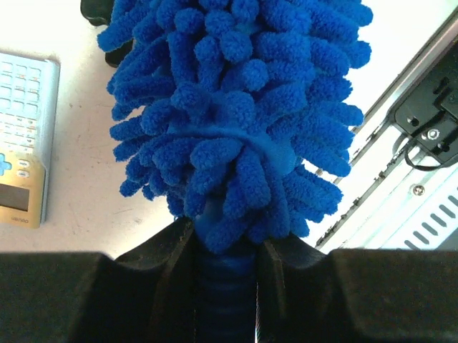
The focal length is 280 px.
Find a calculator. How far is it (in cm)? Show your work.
Pixel: (29, 81)
Edge pixels: (30, 58), (30, 227)
Span in pixels = 227 − 58 = 169 px
Real span ≈ 15.8 cm
Distance = focal length × real span / span in pixels = 280 × 15.8 / 169 = 26.2 cm
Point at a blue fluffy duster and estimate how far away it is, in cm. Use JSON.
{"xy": [240, 86], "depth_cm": 9.4}
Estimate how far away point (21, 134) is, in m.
0.258
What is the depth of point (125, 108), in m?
0.116
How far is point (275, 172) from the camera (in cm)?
10.5
